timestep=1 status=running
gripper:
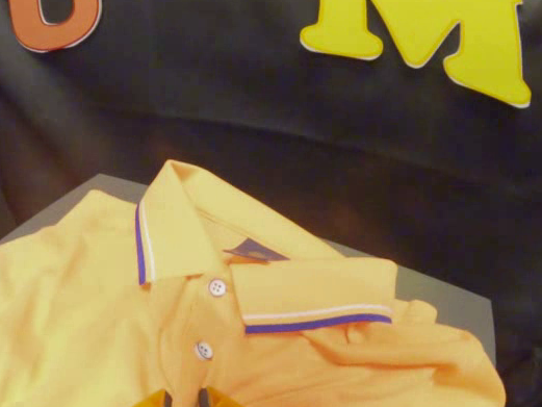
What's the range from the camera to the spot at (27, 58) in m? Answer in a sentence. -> It's roughly 0.529 meters from the lens.
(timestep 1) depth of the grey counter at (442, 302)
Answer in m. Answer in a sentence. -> I'd estimate 0.191 meters.
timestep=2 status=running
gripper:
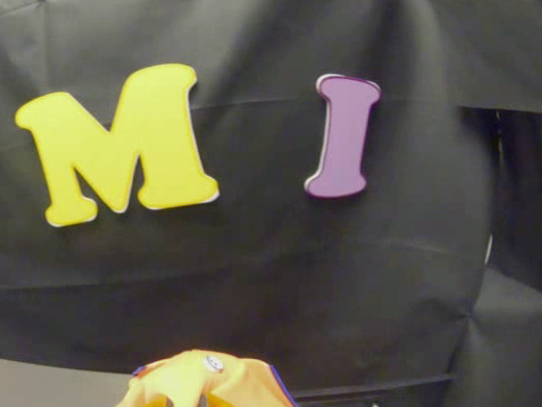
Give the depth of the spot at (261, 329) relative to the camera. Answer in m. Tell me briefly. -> About 0.748 meters from the camera.
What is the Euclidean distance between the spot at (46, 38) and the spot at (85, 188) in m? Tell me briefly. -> ~0.392 meters
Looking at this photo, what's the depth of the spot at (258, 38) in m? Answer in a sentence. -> It's about 0.572 meters away.
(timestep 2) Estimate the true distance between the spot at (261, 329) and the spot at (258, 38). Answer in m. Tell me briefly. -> approx 0.728 meters
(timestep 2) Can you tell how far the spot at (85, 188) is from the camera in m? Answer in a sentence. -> The depth is 0.588 meters.
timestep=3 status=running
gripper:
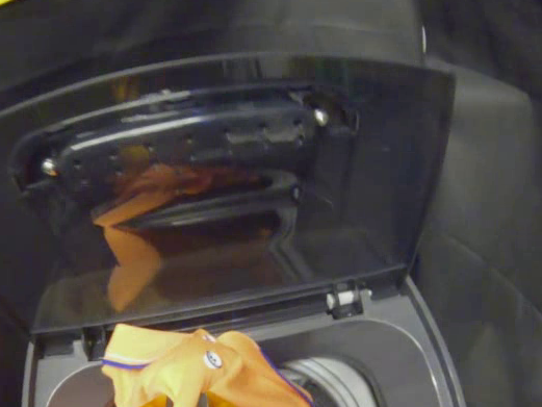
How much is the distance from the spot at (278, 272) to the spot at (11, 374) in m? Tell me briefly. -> Close to 0.301 meters.
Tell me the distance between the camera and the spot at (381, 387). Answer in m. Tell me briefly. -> Somewhere near 0.234 meters.
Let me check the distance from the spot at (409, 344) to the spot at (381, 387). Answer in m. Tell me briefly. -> approx 0.051 meters
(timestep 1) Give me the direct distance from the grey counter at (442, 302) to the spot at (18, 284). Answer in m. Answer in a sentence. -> It's about 0.267 meters.
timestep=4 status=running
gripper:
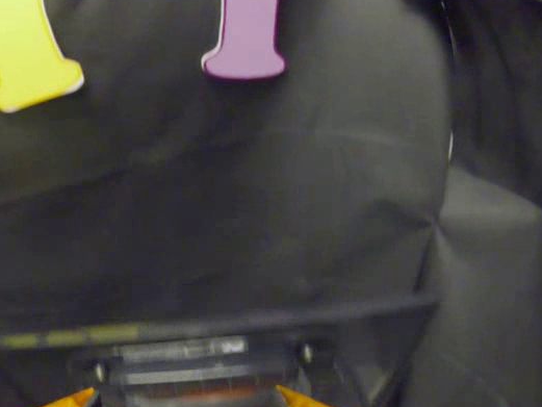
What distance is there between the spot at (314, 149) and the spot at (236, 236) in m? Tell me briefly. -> Straight line: 0.241 meters.
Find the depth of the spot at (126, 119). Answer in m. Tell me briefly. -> 0.477 meters, roughly.
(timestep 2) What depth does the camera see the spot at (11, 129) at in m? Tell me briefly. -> Roughly 0.520 meters from the viewpoint.
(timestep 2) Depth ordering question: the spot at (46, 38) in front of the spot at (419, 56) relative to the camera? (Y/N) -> Y
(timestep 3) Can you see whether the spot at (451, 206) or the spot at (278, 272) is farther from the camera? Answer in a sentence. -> The spot at (451, 206) is the farther one.
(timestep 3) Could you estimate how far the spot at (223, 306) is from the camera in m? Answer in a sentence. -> Its depth is about 0.260 meters.
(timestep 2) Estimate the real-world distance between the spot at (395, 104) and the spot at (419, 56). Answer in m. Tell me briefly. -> Roughly 0.156 meters in a straight line.
